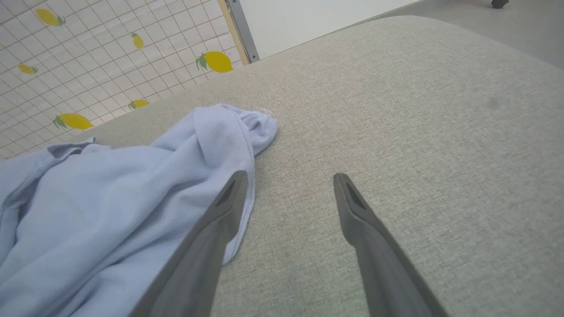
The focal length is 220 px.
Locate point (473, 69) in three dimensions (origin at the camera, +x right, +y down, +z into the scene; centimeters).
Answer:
(18.9, -8.9, 20.9)

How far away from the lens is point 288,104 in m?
0.229

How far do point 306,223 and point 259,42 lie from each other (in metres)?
0.904

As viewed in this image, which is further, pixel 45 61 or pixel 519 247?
pixel 45 61

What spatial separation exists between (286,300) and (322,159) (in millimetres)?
99

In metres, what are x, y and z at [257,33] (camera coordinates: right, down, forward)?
(-0.099, -0.493, 0.849)

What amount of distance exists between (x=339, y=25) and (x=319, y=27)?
9.4 centimetres

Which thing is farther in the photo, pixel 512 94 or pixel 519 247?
pixel 512 94

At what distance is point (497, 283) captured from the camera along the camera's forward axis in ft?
0.342

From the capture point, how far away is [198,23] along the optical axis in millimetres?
633

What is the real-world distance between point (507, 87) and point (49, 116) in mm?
1123

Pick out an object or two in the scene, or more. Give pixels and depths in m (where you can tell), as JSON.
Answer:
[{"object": "lemon-patterned tiled wall", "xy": [88, 57], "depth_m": 0.621}, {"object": "garment", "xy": [110, 206]}]

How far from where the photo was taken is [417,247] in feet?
0.402

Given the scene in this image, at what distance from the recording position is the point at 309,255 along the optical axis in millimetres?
131

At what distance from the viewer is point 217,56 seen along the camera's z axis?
710 millimetres

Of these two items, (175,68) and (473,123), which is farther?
(175,68)

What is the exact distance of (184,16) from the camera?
2.012 ft

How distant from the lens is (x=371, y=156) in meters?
0.165
